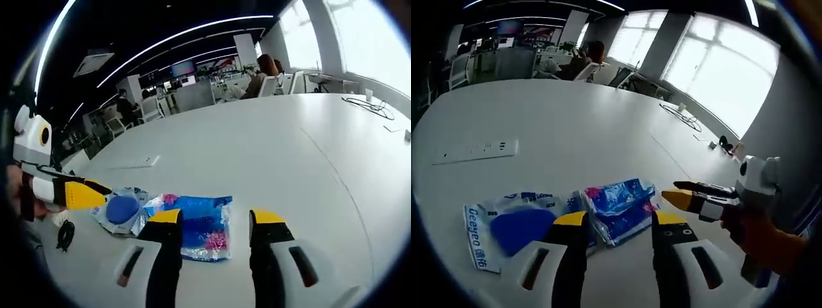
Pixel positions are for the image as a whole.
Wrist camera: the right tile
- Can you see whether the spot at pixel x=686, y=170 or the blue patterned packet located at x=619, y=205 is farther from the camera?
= spot at pixel x=686, y=170
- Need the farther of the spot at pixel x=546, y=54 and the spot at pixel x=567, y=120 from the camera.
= spot at pixel x=546, y=54
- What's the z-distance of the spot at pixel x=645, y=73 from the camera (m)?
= 2.45
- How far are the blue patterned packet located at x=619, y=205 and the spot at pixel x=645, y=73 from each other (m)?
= 2.88
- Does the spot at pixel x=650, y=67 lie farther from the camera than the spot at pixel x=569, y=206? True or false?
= True
